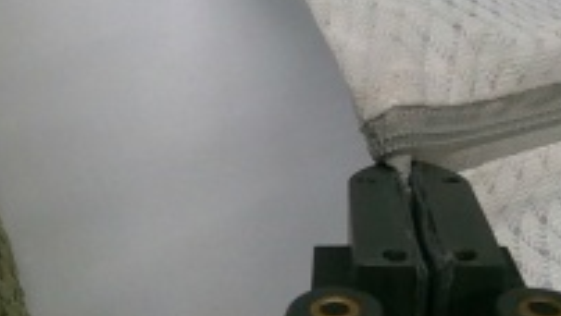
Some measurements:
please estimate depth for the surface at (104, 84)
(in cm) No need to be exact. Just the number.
19

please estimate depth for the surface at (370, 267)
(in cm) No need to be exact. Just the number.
8

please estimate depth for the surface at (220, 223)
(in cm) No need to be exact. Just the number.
16

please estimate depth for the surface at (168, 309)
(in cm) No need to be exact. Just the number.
15

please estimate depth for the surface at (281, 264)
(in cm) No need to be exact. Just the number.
16

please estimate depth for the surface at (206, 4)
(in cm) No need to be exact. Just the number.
22

